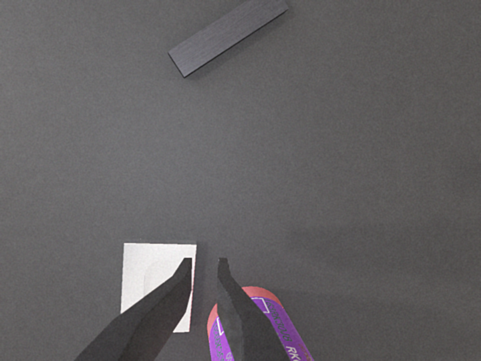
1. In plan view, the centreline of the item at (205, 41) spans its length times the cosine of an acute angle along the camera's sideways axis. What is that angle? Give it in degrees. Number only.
33
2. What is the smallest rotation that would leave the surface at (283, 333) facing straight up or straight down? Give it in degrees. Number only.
90
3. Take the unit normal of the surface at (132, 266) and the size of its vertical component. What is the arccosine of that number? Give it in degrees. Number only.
0
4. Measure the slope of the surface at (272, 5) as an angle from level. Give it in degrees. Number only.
0
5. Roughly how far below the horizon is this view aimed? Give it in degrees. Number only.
75
